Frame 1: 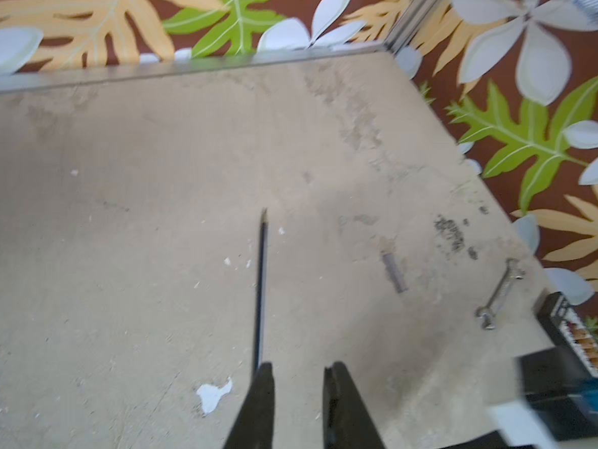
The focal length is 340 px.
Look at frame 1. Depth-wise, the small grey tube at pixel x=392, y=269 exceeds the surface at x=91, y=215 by 12.4 cm.
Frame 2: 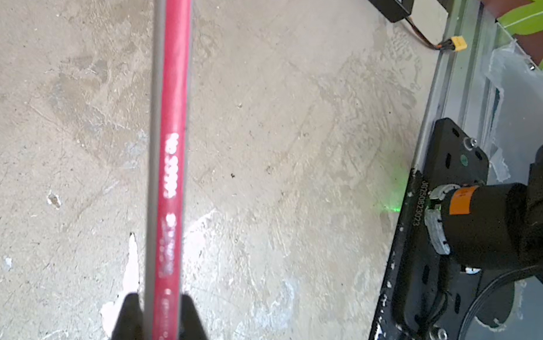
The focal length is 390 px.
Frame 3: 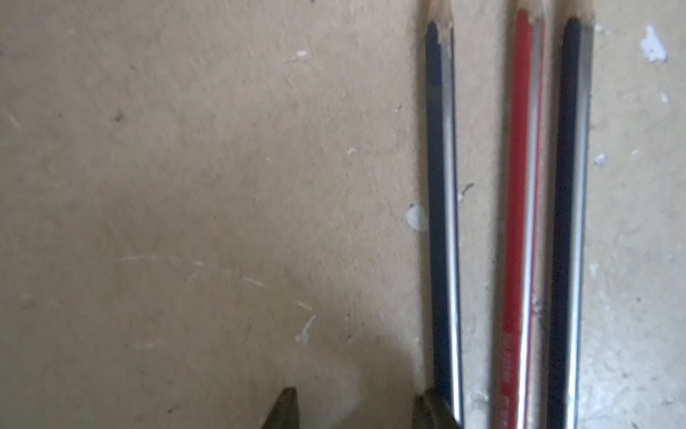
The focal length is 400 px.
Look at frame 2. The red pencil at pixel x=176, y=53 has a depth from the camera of 6.4 cm.
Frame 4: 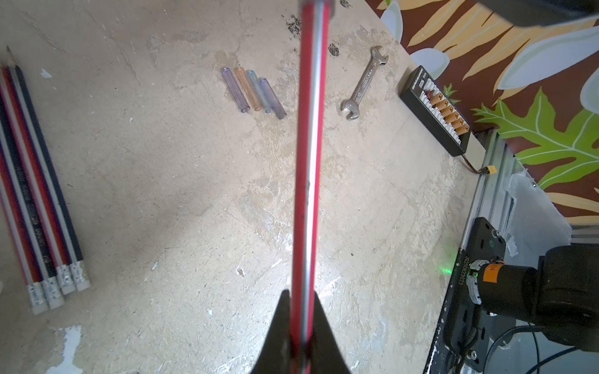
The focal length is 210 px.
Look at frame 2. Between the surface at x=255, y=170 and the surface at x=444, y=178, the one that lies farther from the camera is the surface at x=444, y=178.
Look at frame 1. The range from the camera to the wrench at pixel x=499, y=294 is 50.2 cm.
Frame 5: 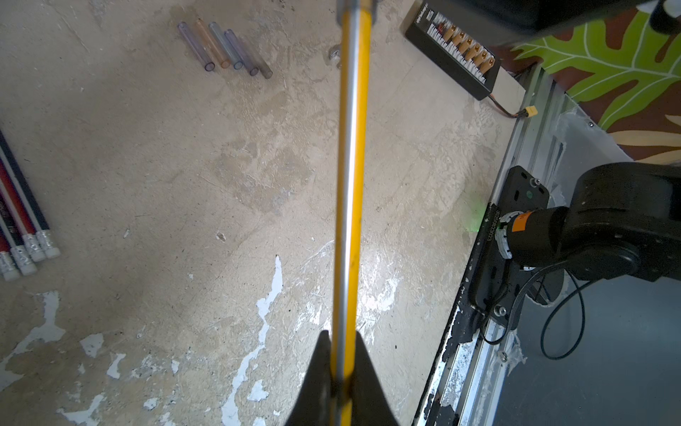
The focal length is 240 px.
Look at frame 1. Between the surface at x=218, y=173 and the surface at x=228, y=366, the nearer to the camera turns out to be the surface at x=228, y=366.
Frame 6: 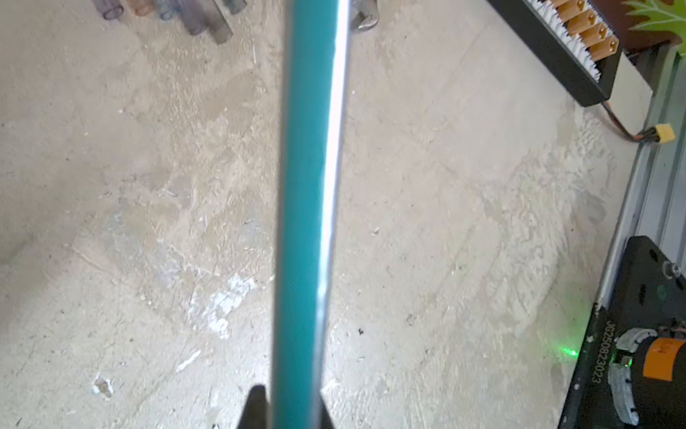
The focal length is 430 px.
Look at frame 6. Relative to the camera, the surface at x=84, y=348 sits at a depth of 17.1 cm.
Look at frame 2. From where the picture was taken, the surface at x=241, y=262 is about 29.2 cm away.
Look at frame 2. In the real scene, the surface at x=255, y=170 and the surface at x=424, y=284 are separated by 17.4 cm, point to point.
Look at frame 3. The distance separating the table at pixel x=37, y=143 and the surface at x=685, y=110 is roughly 15.8 cm.
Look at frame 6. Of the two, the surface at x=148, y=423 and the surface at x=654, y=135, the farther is the surface at x=654, y=135.
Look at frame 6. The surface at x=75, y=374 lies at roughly 16.9 cm from the camera.
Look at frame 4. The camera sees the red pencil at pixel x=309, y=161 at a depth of 5.8 cm.
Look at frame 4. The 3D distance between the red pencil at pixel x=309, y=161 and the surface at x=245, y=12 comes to 28.9 cm.
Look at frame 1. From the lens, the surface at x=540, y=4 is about 50.4 cm away.
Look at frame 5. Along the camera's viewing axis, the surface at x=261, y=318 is 21.5 cm out.
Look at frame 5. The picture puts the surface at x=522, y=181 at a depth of 33.5 cm.
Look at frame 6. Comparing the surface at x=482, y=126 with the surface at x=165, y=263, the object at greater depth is the surface at x=482, y=126.
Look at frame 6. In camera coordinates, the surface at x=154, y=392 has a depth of 18.4 cm.
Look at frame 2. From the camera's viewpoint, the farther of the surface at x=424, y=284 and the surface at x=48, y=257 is the surface at x=424, y=284.
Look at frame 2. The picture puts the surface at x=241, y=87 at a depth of 31.3 cm.
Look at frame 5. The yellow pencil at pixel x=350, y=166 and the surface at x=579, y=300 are 45.9 cm apart.
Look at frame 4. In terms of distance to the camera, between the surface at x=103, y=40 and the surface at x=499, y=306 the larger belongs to the surface at x=499, y=306.
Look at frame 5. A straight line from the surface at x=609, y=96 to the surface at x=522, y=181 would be 24.1 cm long.
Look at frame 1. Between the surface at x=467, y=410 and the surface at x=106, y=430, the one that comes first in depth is the surface at x=106, y=430.
